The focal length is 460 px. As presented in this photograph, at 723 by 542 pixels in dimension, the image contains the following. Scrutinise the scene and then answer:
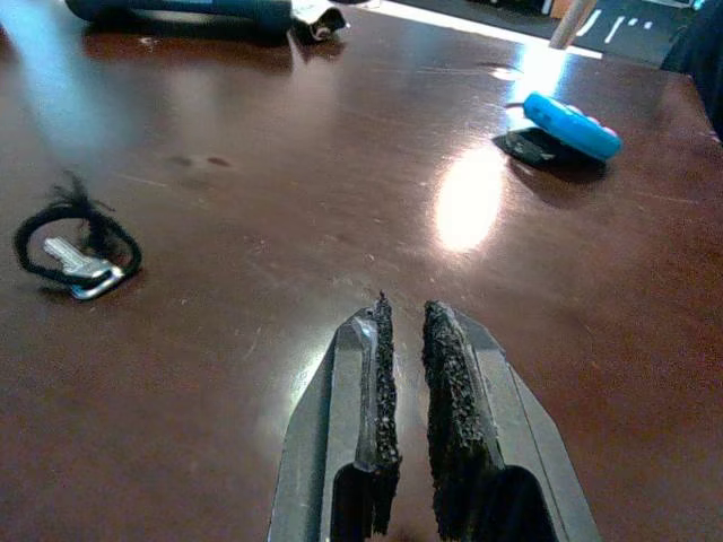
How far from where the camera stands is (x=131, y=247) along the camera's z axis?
0.666 feet

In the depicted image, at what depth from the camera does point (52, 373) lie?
157 mm

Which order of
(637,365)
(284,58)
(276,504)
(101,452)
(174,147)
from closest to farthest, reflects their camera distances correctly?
(276,504)
(101,452)
(637,365)
(174,147)
(284,58)

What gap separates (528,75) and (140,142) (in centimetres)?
38.9

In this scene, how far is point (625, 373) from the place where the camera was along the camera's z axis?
0.185 meters

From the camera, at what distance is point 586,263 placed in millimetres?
238

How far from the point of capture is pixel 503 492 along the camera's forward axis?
6.9cm

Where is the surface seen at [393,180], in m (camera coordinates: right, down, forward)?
(0.021, -0.053, 0.286)

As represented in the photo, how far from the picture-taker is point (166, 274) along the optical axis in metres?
0.197

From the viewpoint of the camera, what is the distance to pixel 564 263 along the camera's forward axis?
0.236 metres

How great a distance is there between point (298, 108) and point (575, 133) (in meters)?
0.201

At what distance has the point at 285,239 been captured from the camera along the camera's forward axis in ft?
0.744

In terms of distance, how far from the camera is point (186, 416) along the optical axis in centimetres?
15.0

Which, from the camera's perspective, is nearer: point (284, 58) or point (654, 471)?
point (654, 471)

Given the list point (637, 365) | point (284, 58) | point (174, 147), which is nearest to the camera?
point (637, 365)

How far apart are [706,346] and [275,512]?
21.8cm

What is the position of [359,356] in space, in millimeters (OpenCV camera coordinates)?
(0, 18, 88)

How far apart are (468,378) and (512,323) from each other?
0.127m

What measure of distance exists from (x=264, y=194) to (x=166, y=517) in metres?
0.173

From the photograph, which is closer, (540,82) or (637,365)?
(637,365)

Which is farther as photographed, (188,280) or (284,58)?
(284,58)

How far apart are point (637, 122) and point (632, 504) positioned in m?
0.372

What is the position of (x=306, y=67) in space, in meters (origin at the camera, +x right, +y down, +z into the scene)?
(-0.050, -0.184, 0.422)
